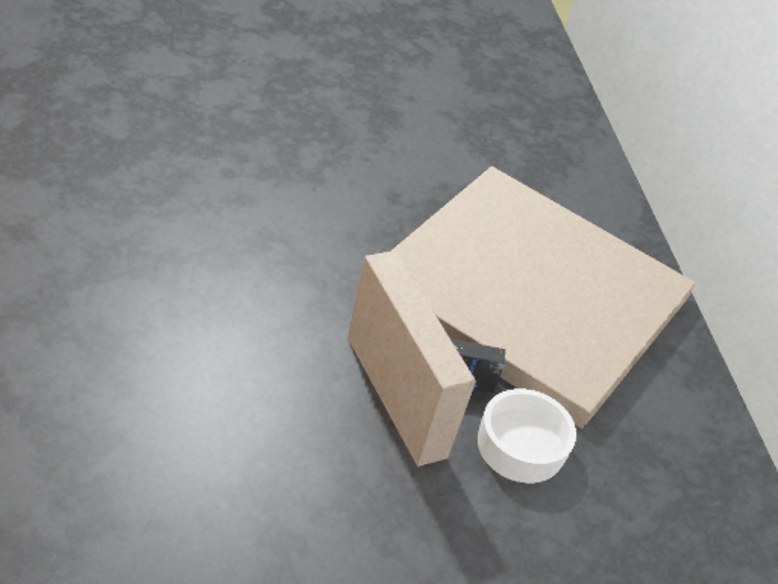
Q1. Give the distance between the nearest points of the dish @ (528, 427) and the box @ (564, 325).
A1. 1.3 cm

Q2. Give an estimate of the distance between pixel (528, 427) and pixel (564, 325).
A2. 10.2 cm

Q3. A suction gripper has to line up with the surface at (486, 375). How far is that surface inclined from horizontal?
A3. 90°

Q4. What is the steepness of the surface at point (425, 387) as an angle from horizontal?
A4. 90°

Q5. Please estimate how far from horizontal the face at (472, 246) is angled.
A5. 0°

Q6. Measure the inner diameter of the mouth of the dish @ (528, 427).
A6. 5.8 cm

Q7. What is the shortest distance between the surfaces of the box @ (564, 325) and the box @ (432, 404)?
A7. 3.0 cm

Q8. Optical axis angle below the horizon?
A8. 44°

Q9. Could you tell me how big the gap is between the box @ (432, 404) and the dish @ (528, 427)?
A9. 2.5 cm

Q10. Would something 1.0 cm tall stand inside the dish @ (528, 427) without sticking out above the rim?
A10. Yes

